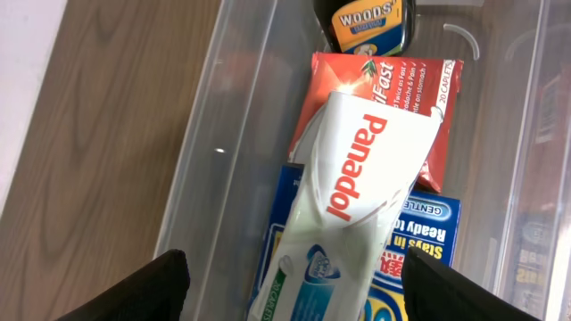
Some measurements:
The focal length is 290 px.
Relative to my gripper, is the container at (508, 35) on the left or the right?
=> right
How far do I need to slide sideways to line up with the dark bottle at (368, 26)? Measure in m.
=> right by 0.043 m
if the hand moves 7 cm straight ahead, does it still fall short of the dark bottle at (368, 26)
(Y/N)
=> Y
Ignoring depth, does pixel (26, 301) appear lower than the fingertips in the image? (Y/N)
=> Y
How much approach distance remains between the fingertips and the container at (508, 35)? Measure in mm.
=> about 119 mm
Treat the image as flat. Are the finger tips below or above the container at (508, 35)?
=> below
